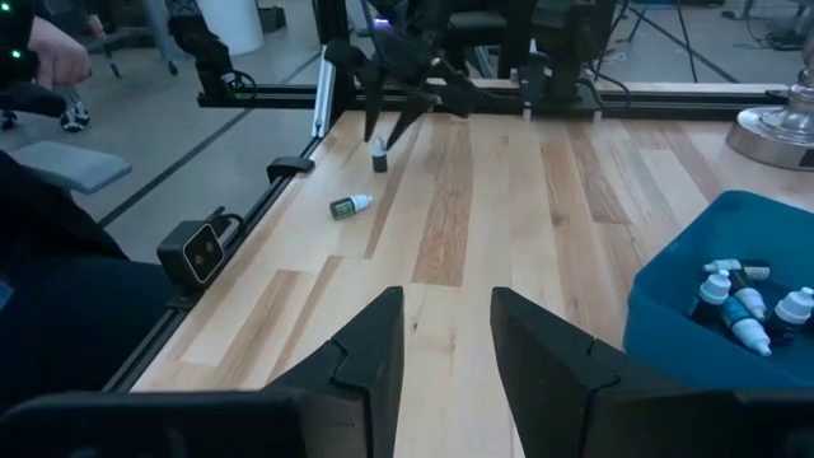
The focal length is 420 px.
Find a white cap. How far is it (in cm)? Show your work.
Pixel: (714, 291)
Opposite edges: (706, 301), (728, 274)
Apparent span = √((728 - 706)² + (301 - 274)²) = 35 px
Real span ≈ 2.5 cm
Depth = focal length × real span / apparent span = 420 × 2.5 / 35 = 30.0 cm
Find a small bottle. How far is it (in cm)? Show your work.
Pixel: (349, 205)
Opposite edges: (331, 212), (372, 199)
Apparent span = √((372 - 331)² + (212 - 199)²) = 43 px
Real span ≈ 5.0 cm
Depth = focal length × real span / apparent span = 420 × 5.0 / 43 = 48.8 cm
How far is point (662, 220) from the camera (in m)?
0.44
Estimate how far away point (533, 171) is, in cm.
53.1
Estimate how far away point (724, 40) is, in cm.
375.5
